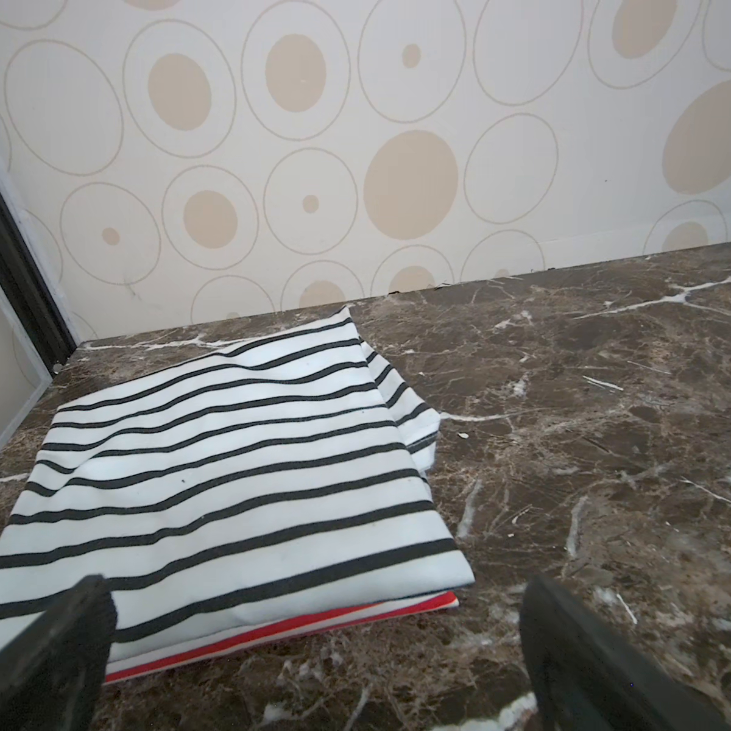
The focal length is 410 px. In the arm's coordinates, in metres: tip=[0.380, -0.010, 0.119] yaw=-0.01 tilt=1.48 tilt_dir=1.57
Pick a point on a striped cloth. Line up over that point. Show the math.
Striped cloth: pixel (224, 483)
Where the gripper would land: below the picture
Error right in the picture ≈ -0.055 m
Error up in the picture ≈ 0.106 m
Picture right, in the arm's axes = (cos(yaw), sin(yaw)) = (cos(-0.01), sin(-0.01)) = (1.000, -0.010)
Picture up, in the arm's axes = (-sin(yaw), cos(yaw)) = (0.010, 1.000)
Move = error right * picture right + error up * picture up = -0.055 * (1.000, -0.010) + 0.106 * (0.010, 1.000) = (-0.054, 0.107) m
New position = tip + move = (0.380, -0.010) + (-0.054, 0.107) = (0.326, 0.097) m
Distance to move = sqrt((-0.054)^2 + 0.107^2) = 0.120 m
Lined up already (within 0.02 m)? 0.120 >= 0.02, so no
